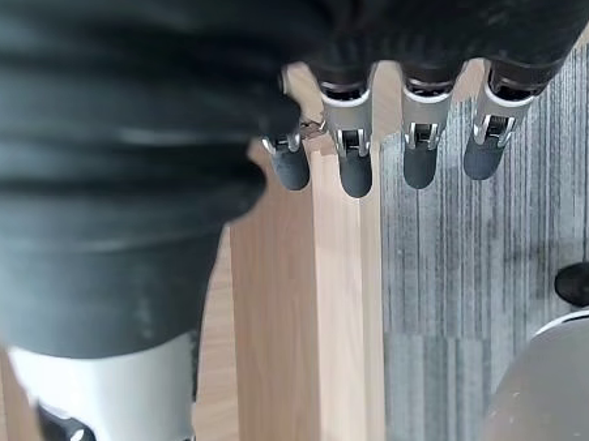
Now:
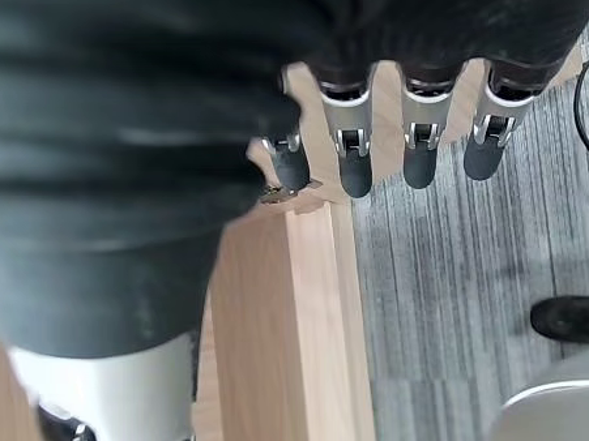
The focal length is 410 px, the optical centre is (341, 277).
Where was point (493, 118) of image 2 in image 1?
on the gripper
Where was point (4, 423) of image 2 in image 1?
hidden
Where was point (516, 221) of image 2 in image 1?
[553, 179]
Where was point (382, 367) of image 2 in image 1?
[396, 320]
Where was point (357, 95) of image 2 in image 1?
on the gripper
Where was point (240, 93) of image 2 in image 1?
on the gripper
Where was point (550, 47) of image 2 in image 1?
on the gripper
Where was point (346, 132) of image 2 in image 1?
on the gripper
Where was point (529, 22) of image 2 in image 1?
on the gripper
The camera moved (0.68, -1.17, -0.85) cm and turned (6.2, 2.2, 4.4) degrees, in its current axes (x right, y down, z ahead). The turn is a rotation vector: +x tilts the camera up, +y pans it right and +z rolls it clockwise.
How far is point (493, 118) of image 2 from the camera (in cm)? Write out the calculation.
In image 1: it moves with the camera, so can't triangulate
Depth by eye ≈ 13.2 cm
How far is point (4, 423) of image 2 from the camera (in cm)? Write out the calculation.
In image 1: hidden, so can't triangulate
Depth by eye ≈ 58.0 cm
